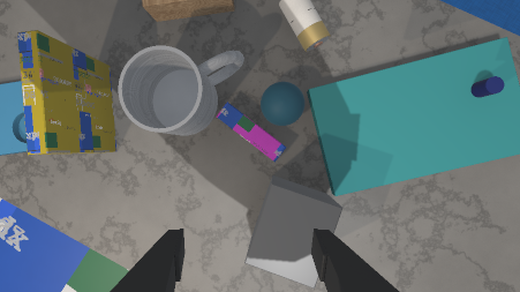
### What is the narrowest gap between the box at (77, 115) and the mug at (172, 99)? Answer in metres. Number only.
0.039

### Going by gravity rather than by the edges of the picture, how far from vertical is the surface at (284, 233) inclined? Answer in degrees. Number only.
90

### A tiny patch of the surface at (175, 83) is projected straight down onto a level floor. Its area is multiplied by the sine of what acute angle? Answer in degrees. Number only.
90

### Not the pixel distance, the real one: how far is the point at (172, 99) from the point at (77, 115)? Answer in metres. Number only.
0.093

